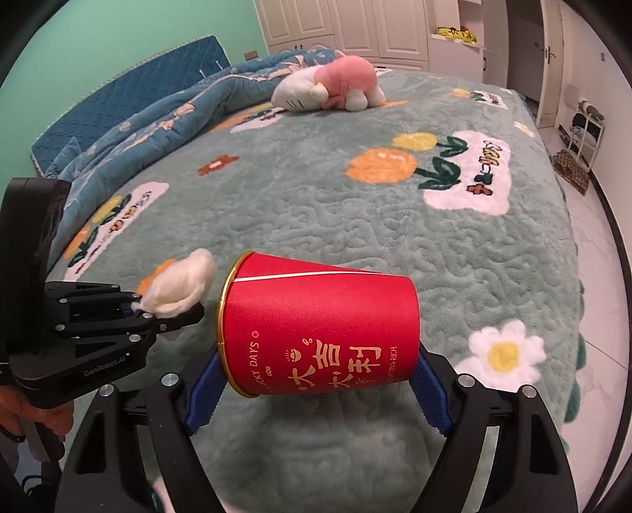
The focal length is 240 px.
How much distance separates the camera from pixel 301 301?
9.2 cm

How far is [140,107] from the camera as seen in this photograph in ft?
3.781

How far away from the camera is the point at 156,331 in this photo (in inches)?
4.90

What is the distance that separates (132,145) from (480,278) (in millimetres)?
865

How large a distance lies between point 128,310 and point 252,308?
11.7 centimetres

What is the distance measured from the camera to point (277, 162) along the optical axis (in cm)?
34.6

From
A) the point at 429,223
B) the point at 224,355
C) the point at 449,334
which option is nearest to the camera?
the point at 224,355

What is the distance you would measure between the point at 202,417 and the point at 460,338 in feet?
0.507

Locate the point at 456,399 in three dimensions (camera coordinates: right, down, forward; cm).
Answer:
(4.7, 4.4, 6.3)

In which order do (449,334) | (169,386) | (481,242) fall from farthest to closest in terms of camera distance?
(481,242) > (449,334) > (169,386)

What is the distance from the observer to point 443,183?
24.0cm

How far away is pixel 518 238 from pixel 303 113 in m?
0.526

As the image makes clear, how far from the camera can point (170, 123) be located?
0.561 m

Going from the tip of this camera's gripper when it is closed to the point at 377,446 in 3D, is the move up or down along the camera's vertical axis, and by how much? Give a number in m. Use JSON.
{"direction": "down", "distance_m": 0.068}

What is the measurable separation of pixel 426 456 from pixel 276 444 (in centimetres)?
9.3

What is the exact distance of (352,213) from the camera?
0.234 metres

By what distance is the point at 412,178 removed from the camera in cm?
25.5

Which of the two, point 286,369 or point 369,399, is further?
point 369,399

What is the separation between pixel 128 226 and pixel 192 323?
13.64 inches

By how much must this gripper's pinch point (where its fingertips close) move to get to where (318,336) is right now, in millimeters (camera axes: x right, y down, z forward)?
(0, -11, -42)

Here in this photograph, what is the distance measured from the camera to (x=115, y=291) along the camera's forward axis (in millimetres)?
142

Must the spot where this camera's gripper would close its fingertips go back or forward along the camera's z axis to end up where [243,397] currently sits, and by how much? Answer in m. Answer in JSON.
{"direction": "forward", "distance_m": 0.020}

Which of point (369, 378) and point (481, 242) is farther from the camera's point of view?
point (481, 242)

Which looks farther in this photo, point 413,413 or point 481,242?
point 481,242

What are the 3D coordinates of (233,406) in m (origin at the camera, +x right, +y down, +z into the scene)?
(-0.058, 0.099, 0.146)

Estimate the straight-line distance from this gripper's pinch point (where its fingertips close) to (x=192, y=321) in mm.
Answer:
90

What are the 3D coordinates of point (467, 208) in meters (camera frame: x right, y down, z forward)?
(0.154, -0.060, 0.207)
